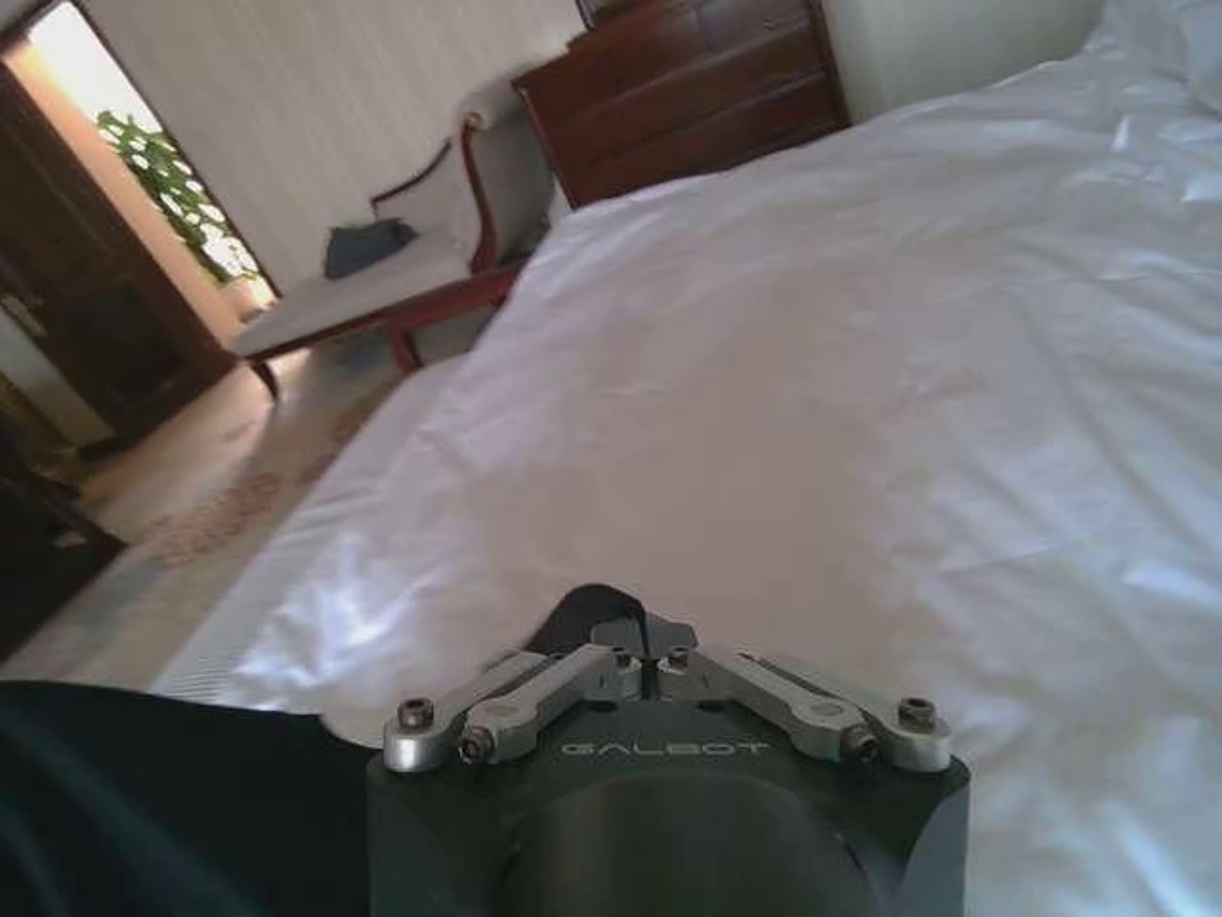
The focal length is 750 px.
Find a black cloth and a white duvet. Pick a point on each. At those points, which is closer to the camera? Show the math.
Black cloth: pixel (354, 247), depth ≈ 352.6 cm
White duvet: pixel (863, 400), depth ≈ 66.8 cm
Compare the depths: 66.8 < 352.6
Closer: white duvet
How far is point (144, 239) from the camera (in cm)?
435.0
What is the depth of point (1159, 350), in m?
0.58
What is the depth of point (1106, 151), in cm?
87.5
